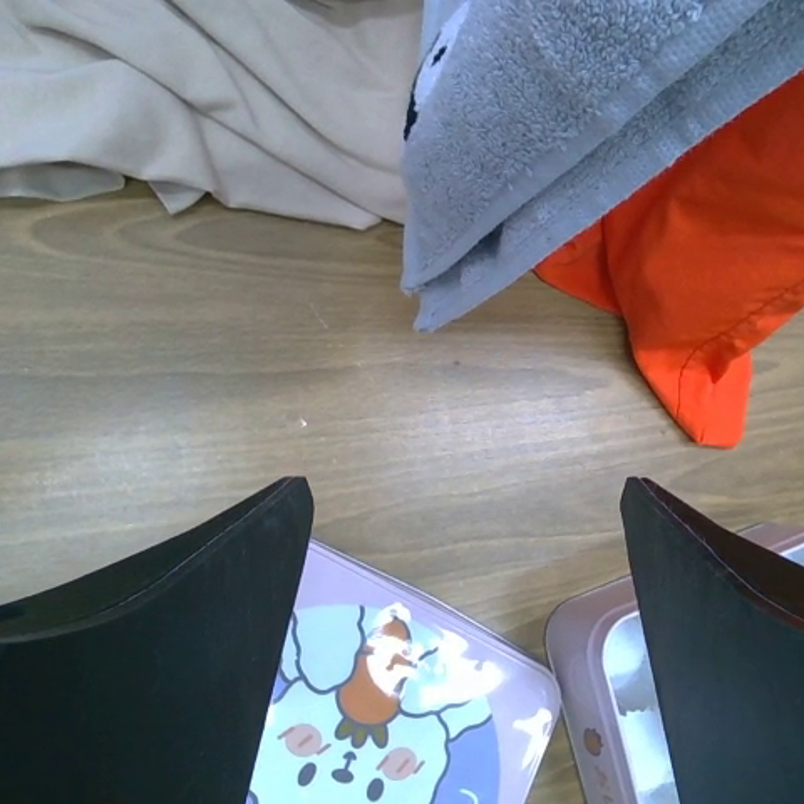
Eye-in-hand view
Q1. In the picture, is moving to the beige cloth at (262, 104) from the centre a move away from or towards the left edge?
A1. towards

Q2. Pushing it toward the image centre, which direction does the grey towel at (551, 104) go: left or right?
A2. left

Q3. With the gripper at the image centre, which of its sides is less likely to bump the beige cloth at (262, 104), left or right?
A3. right

